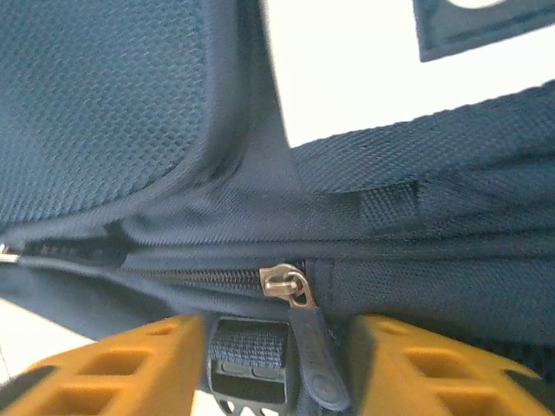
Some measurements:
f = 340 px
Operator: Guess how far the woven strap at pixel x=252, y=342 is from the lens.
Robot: Looks like 9.1 cm.
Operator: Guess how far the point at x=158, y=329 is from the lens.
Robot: Looks like 8.0 cm.
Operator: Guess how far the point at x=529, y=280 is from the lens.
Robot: Looks like 7.7 cm.
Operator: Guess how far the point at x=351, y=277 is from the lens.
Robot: Looks like 8.8 cm.
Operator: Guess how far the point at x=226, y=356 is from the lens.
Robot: Looks like 9.1 cm.
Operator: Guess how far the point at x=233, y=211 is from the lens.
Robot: Looks like 9.4 cm.
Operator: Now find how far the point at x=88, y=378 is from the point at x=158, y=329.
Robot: They're about 2.1 cm apart.
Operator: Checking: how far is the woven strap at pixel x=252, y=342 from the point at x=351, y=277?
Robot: roughly 3.2 cm
